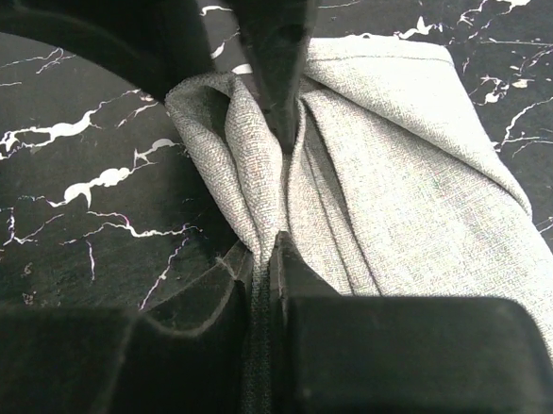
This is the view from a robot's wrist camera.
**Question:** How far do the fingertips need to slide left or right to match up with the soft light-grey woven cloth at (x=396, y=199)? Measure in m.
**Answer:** right by 0.057

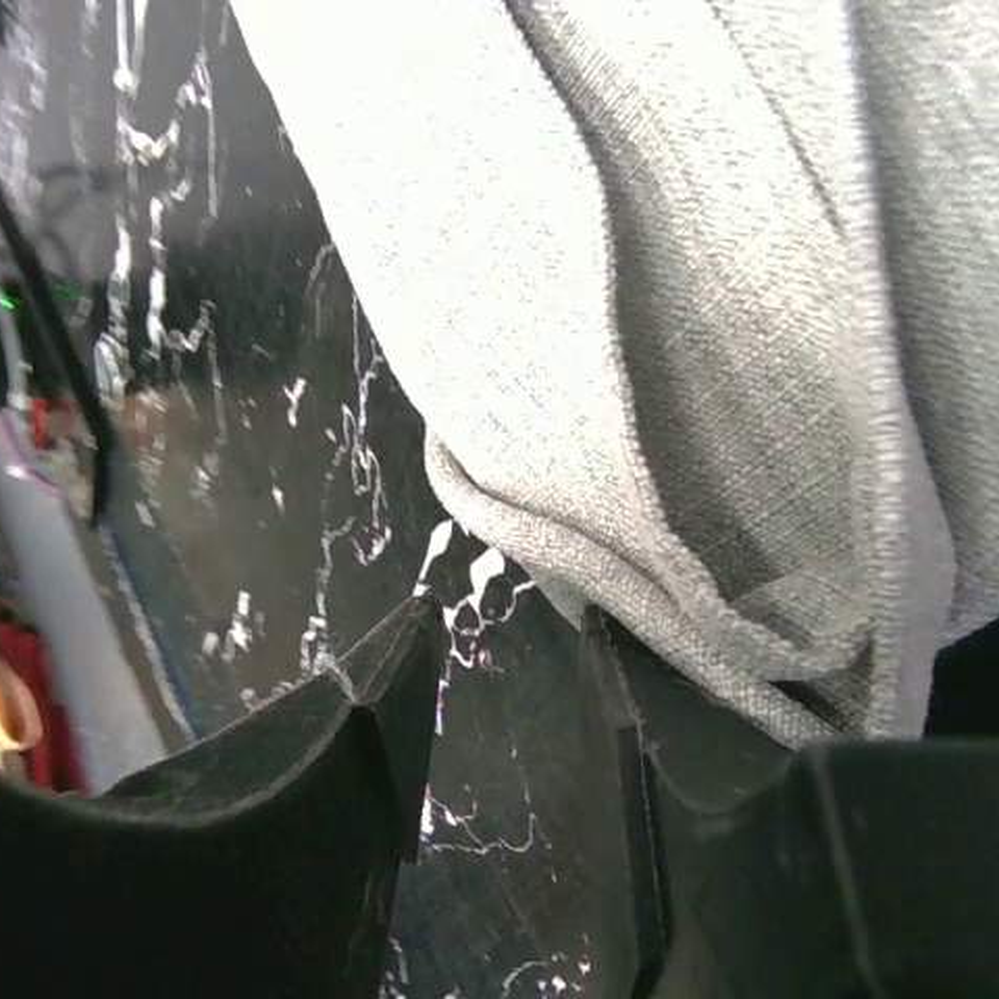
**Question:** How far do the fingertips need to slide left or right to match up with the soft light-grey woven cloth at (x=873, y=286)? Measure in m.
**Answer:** right by 0.042

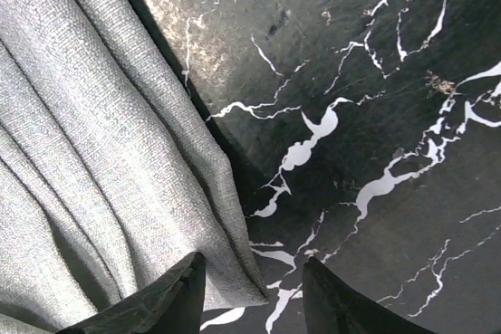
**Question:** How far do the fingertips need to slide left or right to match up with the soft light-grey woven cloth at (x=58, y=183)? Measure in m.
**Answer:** left by 0.081

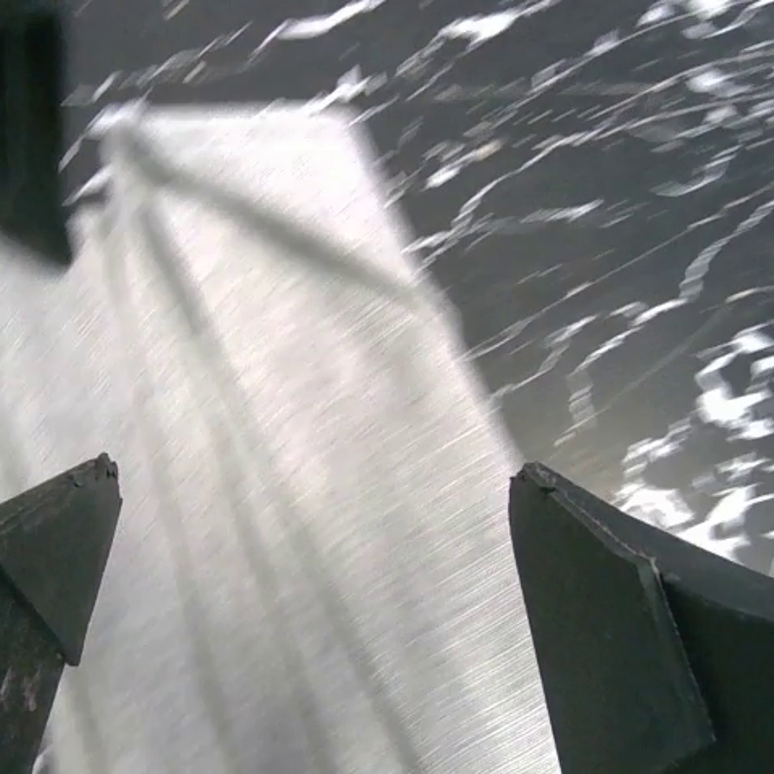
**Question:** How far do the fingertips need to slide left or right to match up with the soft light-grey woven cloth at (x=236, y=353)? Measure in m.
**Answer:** left by 0.029

